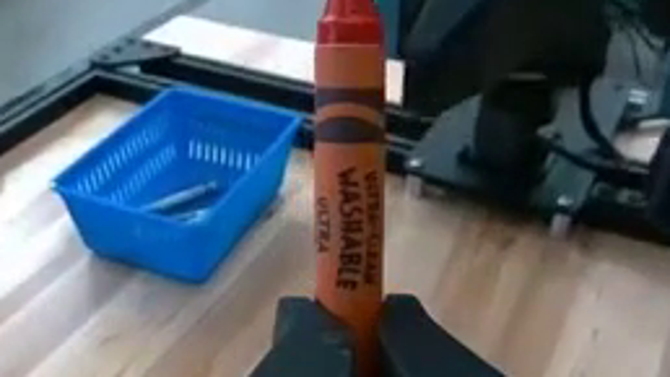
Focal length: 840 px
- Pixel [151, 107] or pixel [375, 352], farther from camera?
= pixel [151, 107]
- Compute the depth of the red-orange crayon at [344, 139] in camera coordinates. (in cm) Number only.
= 9.6
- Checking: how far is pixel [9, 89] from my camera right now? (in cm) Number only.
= 258.7
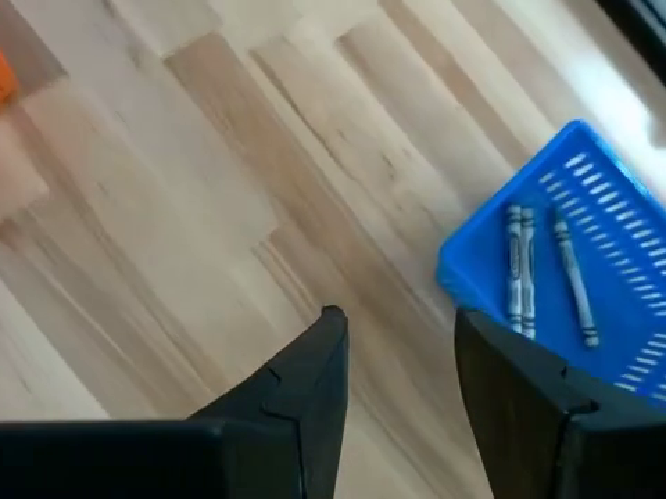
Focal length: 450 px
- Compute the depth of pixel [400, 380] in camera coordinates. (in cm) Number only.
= 25.1
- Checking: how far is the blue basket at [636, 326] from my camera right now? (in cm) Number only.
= 26.9
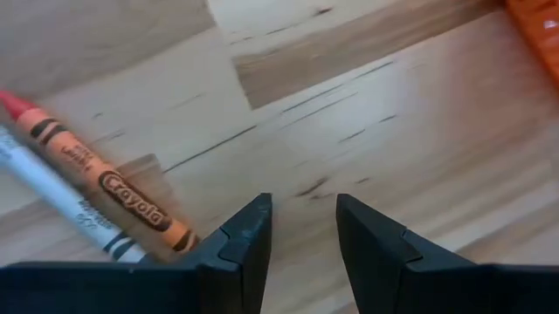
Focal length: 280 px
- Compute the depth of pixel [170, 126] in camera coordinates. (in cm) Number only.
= 10.3
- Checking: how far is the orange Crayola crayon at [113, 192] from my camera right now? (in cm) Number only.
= 10.0
